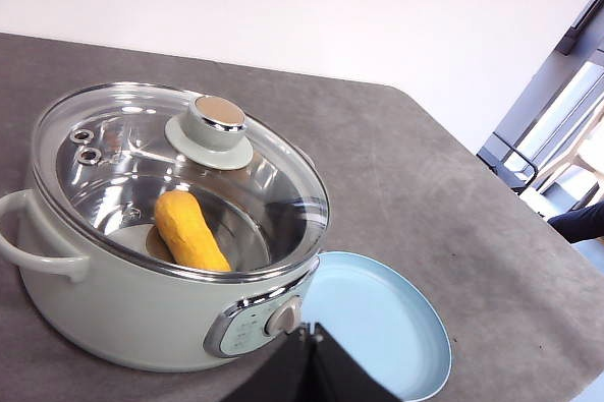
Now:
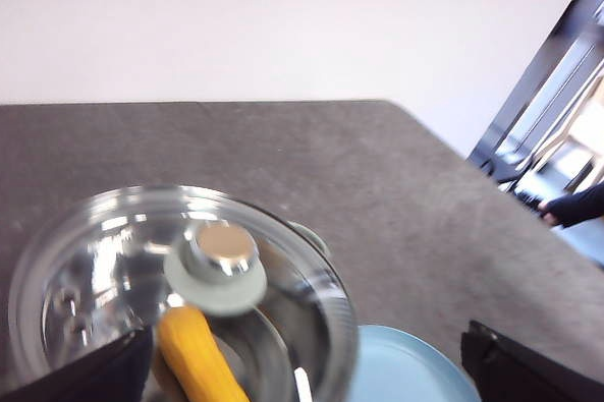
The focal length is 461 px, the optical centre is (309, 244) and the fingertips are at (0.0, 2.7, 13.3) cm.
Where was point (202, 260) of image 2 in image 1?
[198, 116]
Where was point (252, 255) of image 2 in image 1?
[242, 125]
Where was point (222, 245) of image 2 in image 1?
[217, 111]
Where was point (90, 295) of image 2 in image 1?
[101, 149]
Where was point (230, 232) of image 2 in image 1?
[225, 105]
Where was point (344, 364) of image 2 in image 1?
[313, 243]
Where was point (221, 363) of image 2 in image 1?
[208, 233]
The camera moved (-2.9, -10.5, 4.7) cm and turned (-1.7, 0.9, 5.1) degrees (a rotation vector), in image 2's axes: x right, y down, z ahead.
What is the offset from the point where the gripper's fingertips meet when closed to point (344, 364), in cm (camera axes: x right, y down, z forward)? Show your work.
Same point in image 1: (313, 243)
Lens distortion: small
Without the rotation = (313, 243) rotated by (1.7, -0.9, -5.1) degrees = (305, 229)
Shift in y = 229 - 364 = -135 px
Pixels from centre = 229 - 244 = -15 px
Depth = (focal length * move down - pixels from centre * move ahead) / shift = (461 * (-10.5) - (-15) * 4.7) / (-135) = (-4840.5 - (-70.5)) / (-135) = -4770 / (-135) = 35.3 cm
Right of the camera = (x - centre x) * depth / focal length = (344 - 309) * 35.3 / 461 = 2.7 cm
Down from the camera = (y - centre y) * depth / focal length = (364 - 244) * 35.3 / 461 = 9.2 cm
From the fingertips = (right, down, depth) - fingertips = (2.7, 9.2, 35.3) - (0.0, 2.7, 13.3) = (2.7, 6.5, 22.0) cm
Between the fingers? no
